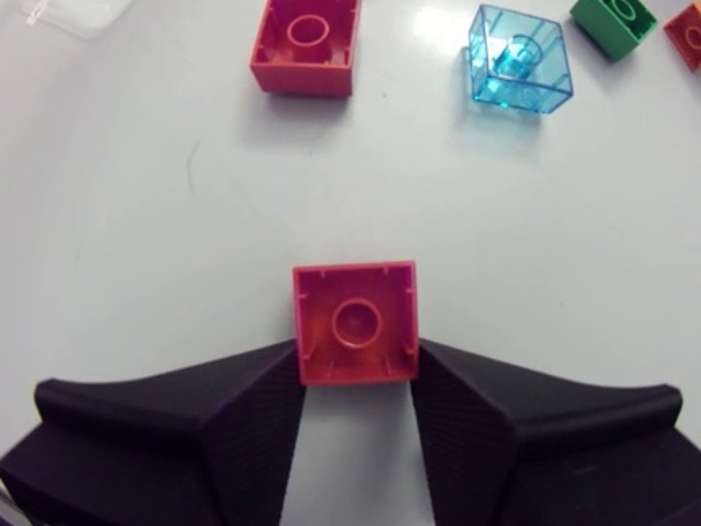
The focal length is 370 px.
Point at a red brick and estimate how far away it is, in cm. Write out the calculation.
Location: (357, 317)
Edges: (353, 265), (359, 383)
Apparent span = √((359 − 353)² + (383 − 265)²) = 118 px
True span ≈ 3.2 cm
Distance = focal length × true span ÷ apparent span = 370 × 3.2 ÷ 118 = 10.0 cm
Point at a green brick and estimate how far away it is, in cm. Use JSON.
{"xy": [614, 17], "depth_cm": 10.0}
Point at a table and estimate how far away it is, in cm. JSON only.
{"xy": [49, 228], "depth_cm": 11.9}
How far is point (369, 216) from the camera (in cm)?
11.9
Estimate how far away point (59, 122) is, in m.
0.121
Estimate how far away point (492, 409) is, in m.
0.048
